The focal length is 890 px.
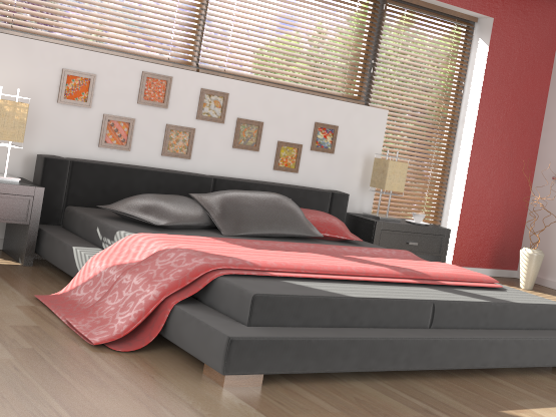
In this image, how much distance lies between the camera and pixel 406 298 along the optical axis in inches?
149

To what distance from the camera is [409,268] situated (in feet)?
14.3

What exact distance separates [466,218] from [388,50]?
5.01 feet

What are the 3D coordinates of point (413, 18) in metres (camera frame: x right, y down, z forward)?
(1.05, -1.47, 6.79)

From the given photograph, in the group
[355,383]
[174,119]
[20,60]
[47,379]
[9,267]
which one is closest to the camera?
[47,379]

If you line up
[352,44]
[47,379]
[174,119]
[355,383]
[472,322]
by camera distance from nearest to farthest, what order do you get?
[47,379] < [355,383] < [472,322] < [174,119] < [352,44]

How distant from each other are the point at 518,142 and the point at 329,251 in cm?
331

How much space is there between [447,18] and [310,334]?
4.30 m

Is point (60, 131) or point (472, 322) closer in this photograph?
point (472, 322)

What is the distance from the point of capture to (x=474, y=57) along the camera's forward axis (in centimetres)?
717

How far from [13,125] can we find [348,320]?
2228mm

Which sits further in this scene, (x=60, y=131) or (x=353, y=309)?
(x=60, y=131)

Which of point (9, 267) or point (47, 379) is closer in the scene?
point (47, 379)

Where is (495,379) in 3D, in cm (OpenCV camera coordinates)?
(96, 75, 391)

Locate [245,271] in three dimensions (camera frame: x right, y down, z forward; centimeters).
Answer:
(-13, 26, 370)

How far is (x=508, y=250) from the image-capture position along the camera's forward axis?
24.7 ft

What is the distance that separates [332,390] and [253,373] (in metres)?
0.33

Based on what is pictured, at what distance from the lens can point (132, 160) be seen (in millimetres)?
5480

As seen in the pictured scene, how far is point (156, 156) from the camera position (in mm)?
5561

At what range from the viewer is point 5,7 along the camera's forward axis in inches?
205

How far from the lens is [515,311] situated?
4137mm

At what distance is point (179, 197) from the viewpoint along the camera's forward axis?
5.06 meters

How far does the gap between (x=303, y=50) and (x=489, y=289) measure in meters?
2.59
